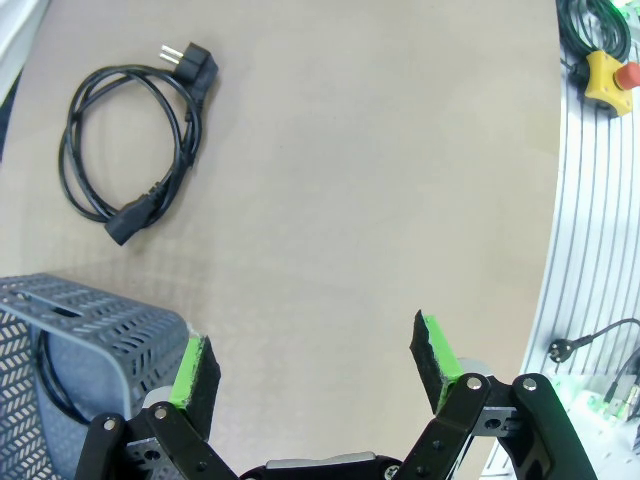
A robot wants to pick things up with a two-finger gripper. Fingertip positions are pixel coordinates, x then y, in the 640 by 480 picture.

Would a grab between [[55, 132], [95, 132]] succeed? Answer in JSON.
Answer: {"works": true}

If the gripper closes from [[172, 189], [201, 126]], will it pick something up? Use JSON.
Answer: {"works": false, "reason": "too_narrow"}

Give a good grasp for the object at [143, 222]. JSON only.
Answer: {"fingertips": [[141, 102], [170, 42]]}

